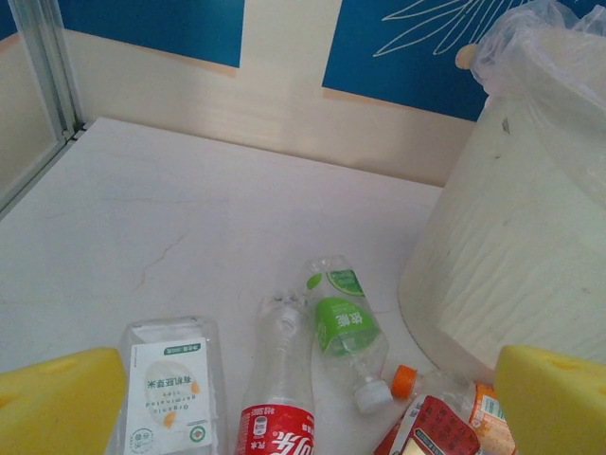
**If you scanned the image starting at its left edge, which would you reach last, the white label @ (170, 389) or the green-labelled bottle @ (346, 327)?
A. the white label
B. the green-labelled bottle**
B

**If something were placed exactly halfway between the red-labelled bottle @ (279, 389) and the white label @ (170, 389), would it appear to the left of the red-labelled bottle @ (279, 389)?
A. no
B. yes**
B

